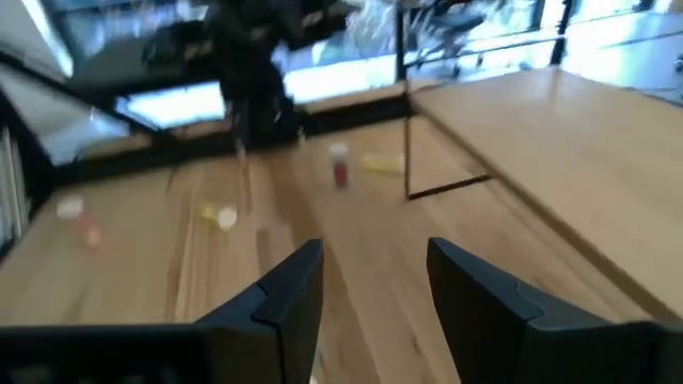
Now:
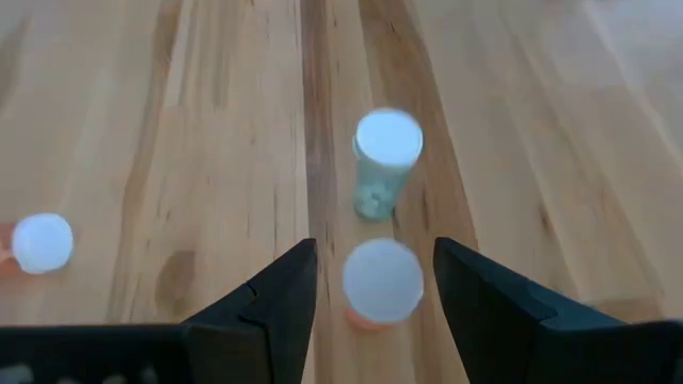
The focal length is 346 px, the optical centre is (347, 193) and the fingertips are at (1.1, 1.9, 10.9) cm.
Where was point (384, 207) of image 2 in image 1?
[320, 358]
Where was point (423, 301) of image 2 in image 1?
out of view
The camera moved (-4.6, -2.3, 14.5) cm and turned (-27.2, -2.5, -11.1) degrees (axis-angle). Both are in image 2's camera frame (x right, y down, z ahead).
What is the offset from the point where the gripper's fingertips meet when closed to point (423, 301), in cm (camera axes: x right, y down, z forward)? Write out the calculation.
In image 1: out of view, so can't triangulate
Estimated depth ≈ 16.7 cm
Right of the camera = (x − centre x) × depth / focal length = (423 − 347) × 16.7 / 346 = 3.7 cm
Down from the camera = (y − centre y) × depth / focal length = (301 − 193) × 16.7 / 346 = 5.2 cm
From the fingertips = (right, down, depth) − fingertips = (3.7, 5.2, 16.7) − (1.1, 1.9, 10.9) = (2.6, 3.3, 5.8) cm
Between the fingers? no
